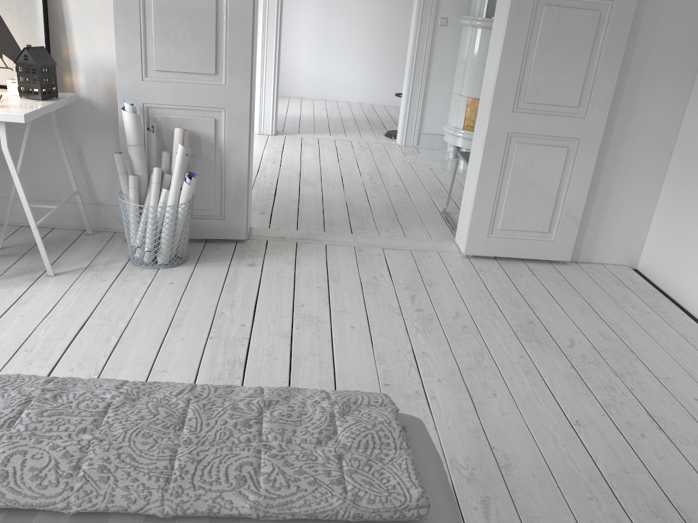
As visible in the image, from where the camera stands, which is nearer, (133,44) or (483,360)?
(483,360)

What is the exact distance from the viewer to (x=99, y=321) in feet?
8.44

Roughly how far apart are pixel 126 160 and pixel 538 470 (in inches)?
98.2

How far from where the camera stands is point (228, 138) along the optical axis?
10.7 feet

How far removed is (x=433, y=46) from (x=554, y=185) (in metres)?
3.15

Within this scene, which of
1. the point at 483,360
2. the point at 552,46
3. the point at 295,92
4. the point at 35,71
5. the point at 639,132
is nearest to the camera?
the point at 483,360

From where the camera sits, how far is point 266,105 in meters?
6.23

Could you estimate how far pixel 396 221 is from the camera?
4.16 m

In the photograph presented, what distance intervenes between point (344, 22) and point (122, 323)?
7.06m

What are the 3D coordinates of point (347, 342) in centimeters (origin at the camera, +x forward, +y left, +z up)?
(261, 1, -36)

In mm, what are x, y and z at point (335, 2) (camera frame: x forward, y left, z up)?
(8453, 186, 3597)

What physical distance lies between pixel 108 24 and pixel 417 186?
2723mm

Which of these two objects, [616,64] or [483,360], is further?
[616,64]

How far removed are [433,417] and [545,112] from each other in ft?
6.42

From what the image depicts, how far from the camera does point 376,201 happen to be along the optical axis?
452cm

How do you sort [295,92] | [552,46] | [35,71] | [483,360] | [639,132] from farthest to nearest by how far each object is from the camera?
1. [295,92]
2. [639,132]
3. [552,46]
4. [35,71]
5. [483,360]

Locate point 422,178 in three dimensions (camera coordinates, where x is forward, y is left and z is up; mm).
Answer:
(5312, -644, 715)

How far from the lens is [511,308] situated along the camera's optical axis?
3.08 metres

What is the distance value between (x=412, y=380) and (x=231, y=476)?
57.2 inches

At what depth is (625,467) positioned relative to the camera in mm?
2032

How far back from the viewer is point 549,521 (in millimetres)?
1776

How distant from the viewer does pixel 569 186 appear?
11.5ft
